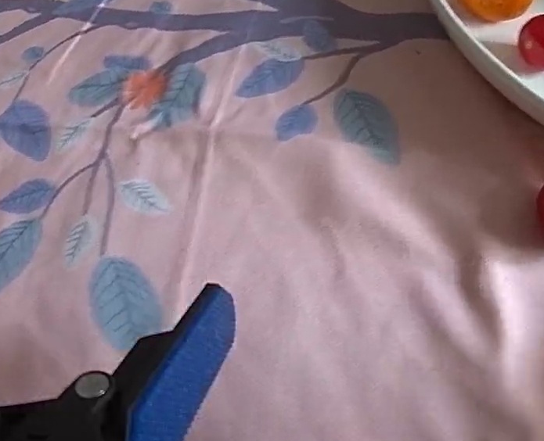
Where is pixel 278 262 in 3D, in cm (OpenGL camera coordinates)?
(0.2, -1.5, -17.9)

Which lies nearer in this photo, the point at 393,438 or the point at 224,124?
the point at 393,438

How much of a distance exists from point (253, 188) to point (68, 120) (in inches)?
4.14

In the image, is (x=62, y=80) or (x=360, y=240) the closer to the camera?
(x=360, y=240)

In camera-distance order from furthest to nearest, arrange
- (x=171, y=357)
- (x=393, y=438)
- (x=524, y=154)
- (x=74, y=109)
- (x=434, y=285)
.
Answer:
(x=74, y=109) → (x=524, y=154) → (x=434, y=285) → (x=393, y=438) → (x=171, y=357)

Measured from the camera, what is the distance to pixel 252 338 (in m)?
0.166

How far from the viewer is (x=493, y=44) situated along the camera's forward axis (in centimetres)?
21.7

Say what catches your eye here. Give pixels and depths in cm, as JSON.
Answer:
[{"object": "pink patterned tablecloth", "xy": [243, 170], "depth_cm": 19.9}]

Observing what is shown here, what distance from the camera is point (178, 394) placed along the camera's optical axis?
0.095m

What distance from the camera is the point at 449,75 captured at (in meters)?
0.218

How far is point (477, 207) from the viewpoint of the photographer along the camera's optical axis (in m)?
0.183

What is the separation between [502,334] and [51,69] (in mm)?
257

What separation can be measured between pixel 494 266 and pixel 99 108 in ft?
0.635

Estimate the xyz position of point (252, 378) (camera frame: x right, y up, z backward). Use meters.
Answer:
(-0.009, -0.054, -0.160)

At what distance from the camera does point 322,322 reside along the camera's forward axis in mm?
167

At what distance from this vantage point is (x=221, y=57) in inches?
9.21

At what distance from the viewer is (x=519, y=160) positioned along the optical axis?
19.2cm
